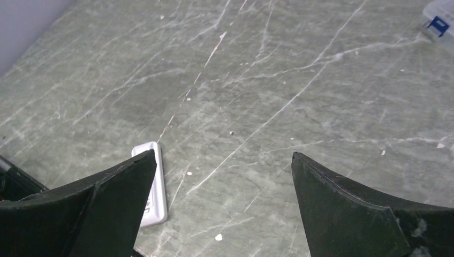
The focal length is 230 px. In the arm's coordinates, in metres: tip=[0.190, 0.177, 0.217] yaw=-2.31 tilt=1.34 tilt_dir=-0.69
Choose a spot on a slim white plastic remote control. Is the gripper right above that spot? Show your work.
Slim white plastic remote control: pixel (155, 213)
Going straight down, the gripper lands at: (259, 204)
Gap right in the picture ≈ -0.148 m
Gap up in the picture ≈ -0.013 m
Picture right, in the arm's axes = (cos(yaw), sin(yaw)) = (cos(-2.31), sin(-2.31)) = (-0.674, -0.739)
Picture up, in the arm's axes = (-sin(yaw), cos(yaw)) = (0.739, -0.674)
Move = gap right × picture right + gap up × picture up = -0.148 × (-0.674, -0.739) + (-0.013) × (0.739, -0.674) = (0.090, 0.118) m
Goal = tip + move = (0.190, 0.177) + (0.090, 0.118) = (0.280, 0.295) m
Length of the move = √(0.090² + 0.118²) = 0.148 m
Lined up (within 0.02 m)? 0.148 ≥ 0.02, so no
